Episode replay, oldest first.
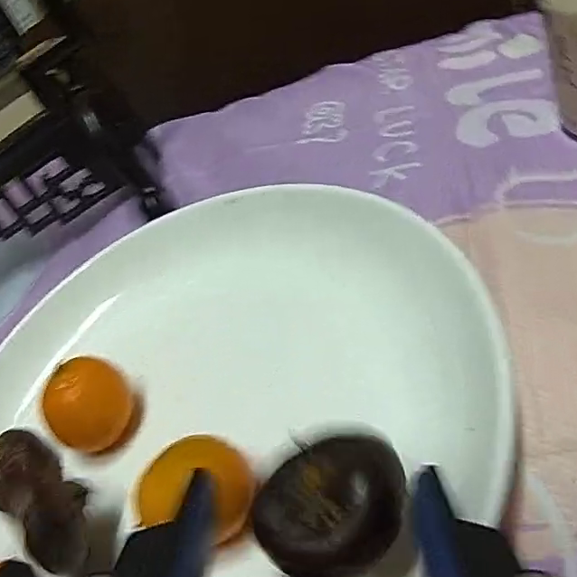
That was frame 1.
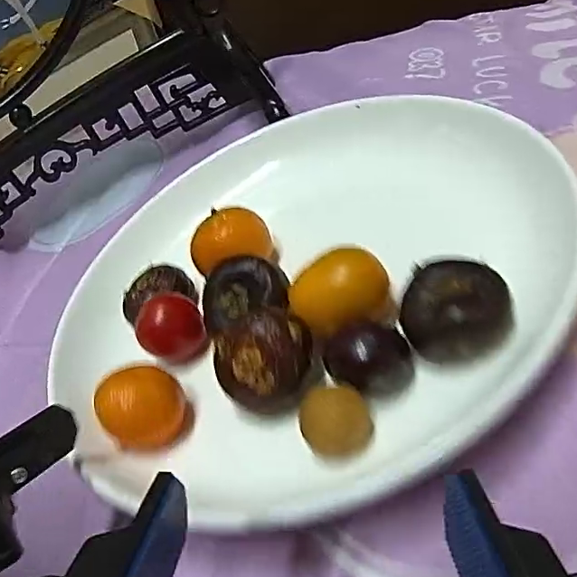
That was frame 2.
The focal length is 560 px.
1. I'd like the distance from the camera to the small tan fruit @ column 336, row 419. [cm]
18.2cm
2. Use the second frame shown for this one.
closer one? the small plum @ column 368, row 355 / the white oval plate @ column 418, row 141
The small plum
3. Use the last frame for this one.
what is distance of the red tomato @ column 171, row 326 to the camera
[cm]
24.5cm
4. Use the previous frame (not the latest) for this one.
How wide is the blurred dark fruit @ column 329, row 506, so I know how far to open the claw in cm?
4.4cm
